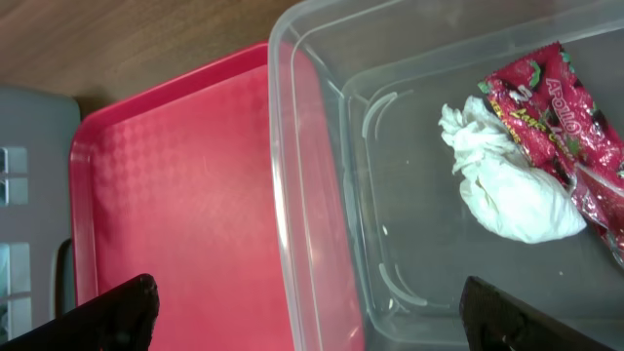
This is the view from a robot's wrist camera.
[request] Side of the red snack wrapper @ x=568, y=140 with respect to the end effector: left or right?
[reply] Right!
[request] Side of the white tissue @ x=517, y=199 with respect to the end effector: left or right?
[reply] Right!
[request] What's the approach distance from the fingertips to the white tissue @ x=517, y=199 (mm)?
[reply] 68mm forward.
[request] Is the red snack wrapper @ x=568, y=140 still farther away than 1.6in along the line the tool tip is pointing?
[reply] yes
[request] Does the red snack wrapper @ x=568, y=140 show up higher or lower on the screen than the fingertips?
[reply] Higher.
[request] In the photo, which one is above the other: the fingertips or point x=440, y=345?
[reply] The fingertips.
